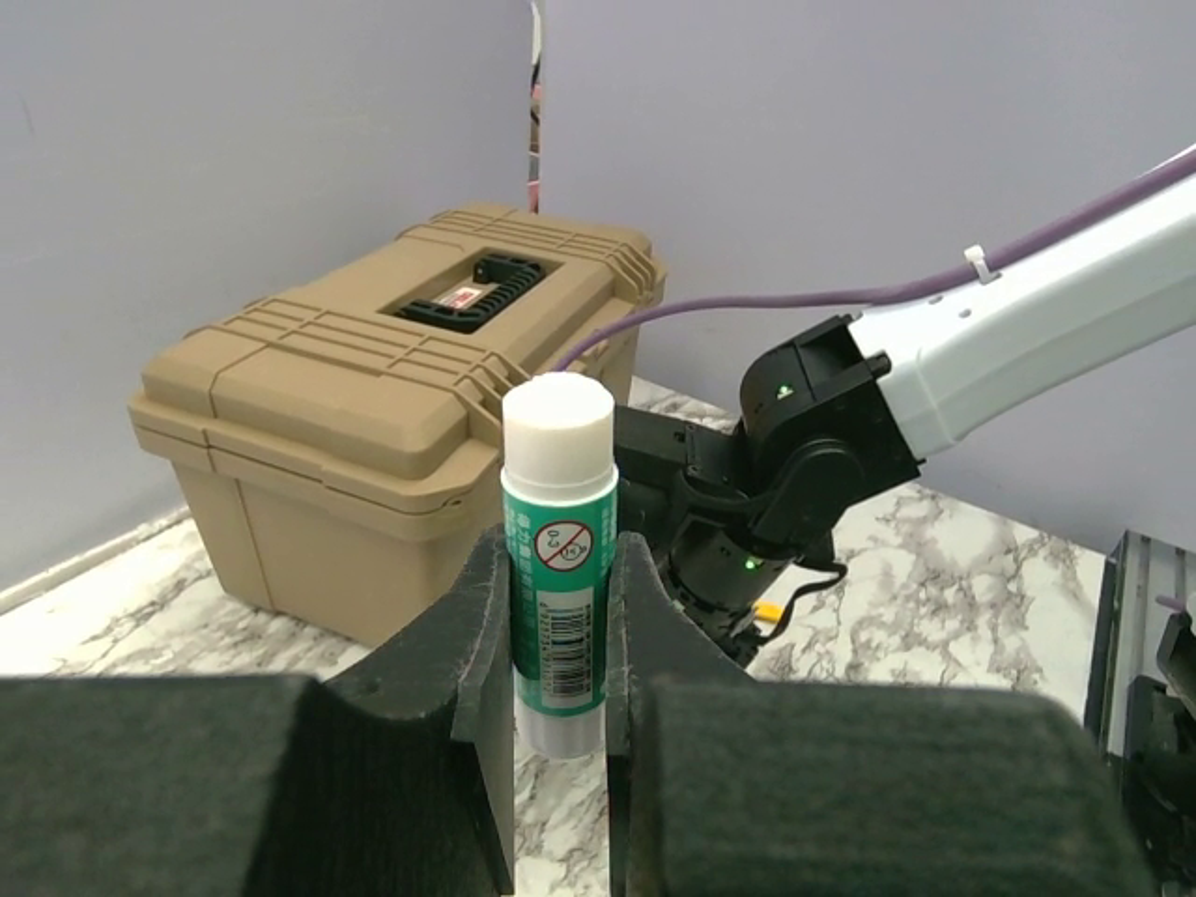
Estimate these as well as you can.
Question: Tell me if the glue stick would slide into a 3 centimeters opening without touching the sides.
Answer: yes

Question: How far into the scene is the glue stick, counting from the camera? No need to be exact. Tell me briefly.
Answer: From the lens, the glue stick is about 11 centimeters away.

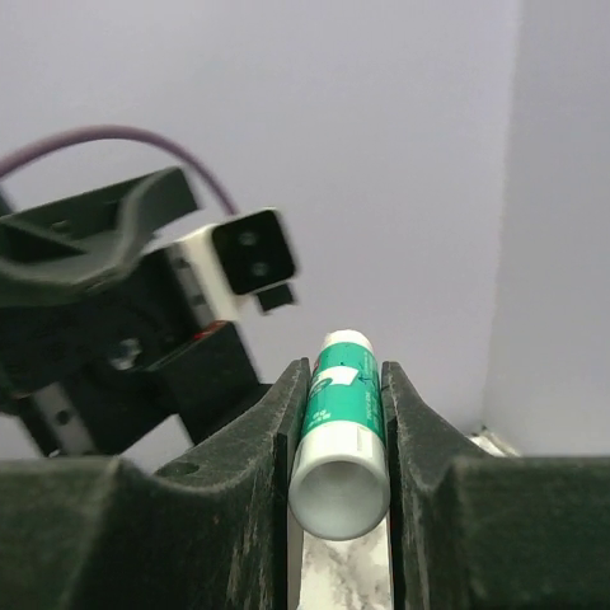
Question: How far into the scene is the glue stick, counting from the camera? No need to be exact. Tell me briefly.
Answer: From the lens, the glue stick is about 10 centimeters away.

